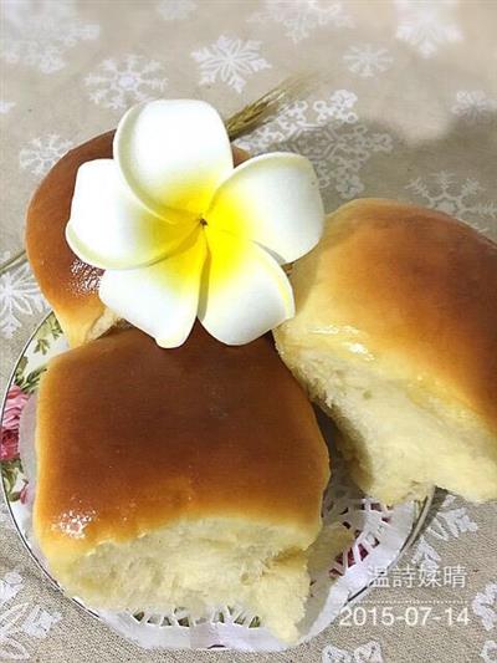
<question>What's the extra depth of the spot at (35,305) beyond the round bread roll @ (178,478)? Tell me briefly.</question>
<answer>Roughly 13.0 cm.</answer>
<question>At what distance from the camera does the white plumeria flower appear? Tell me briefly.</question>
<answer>I'd say 37.2 cm.</answer>
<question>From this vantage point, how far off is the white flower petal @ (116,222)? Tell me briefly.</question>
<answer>Around 36.5 cm.</answer>
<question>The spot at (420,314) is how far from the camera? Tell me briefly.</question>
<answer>The camera is 36.3 cm from the spot at (420,314).</answer>
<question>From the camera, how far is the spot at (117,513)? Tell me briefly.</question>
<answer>I'd estimate 35.2 cm.</answer>
